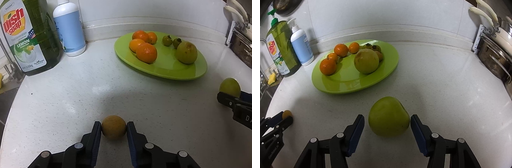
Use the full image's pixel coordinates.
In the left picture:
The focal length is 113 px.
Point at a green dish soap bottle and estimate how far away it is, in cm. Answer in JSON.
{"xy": [28, 33], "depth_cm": 15.0}
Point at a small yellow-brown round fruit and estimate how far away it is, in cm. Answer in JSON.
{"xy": [114, 130], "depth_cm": 11.1}
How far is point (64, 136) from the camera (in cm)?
13.0
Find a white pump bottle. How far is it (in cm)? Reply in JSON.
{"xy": [69, 26], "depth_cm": 19.4}
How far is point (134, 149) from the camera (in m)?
0.078
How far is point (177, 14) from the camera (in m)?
0.271
